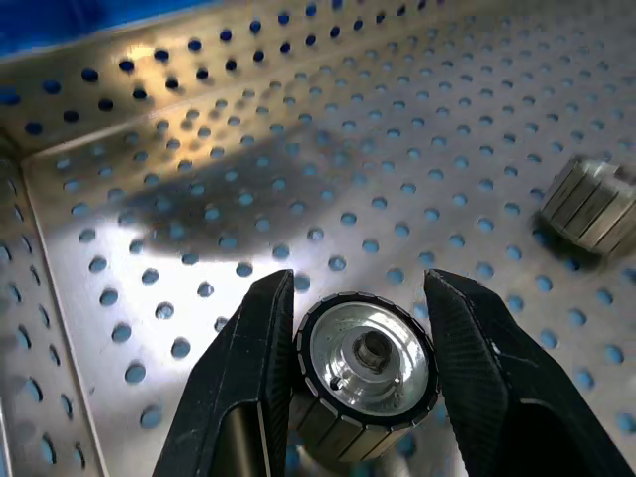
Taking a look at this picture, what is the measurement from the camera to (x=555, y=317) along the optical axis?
0.136 metres

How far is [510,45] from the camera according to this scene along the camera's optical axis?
0.227 m

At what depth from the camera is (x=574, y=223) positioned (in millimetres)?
137

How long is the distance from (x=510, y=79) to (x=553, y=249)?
0.109 meters

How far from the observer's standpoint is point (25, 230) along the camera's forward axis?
141 millimetres

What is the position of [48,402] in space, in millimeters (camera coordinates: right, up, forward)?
(-73, -45, 106)

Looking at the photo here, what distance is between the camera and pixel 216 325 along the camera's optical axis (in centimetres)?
13.2

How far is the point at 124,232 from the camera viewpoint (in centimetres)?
14.8

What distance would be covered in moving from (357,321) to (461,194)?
0.316ft

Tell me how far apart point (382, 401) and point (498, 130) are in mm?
156

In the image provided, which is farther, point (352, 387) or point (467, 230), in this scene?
point (467, 230)

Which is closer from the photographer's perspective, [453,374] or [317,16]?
[453,374]

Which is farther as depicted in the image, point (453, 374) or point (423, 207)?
point (423, 207)

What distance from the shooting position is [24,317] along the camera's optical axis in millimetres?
117

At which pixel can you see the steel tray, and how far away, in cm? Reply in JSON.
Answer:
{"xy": [119, 247], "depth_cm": 14.4}

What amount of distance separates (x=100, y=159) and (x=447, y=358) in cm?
16.0

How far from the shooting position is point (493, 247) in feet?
0.495

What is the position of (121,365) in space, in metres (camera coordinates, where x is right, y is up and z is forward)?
(-0.060, -0.039, 0.120)
